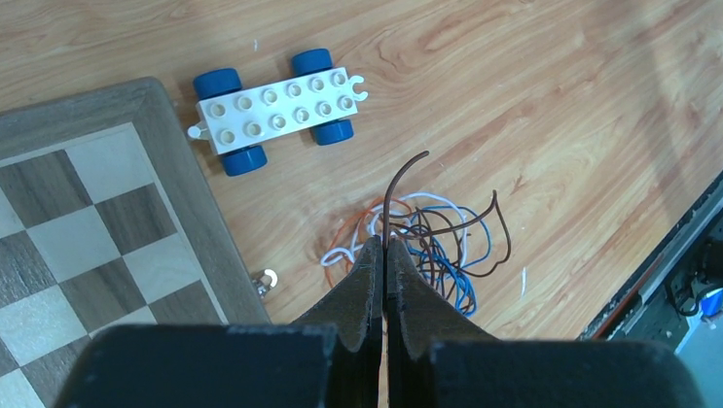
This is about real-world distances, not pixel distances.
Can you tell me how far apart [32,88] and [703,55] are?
2.435 feet

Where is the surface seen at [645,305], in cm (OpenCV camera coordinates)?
(36.8, 13.2, 51.9)

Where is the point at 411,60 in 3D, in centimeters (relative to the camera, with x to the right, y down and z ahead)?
(4.0, -11.6, 33.6)

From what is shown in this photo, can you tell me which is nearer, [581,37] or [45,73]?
[45,73]

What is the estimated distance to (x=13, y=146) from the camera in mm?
210

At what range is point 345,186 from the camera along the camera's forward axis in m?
0.318

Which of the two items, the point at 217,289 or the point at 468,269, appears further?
the point at 468,269

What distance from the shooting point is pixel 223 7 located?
27.0 cm

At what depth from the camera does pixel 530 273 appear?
418 millimetres

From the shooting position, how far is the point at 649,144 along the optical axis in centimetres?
50.3

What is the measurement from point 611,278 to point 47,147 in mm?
541

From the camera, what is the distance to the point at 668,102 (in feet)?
1.699

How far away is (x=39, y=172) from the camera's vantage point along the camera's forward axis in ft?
0.706

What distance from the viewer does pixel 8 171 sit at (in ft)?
0.689

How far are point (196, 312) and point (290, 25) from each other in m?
0.196

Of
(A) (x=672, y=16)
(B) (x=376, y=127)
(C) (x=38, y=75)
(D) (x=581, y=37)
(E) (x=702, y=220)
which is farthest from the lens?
(E) (x=702, y=220)

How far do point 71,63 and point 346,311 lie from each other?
240 millimetres
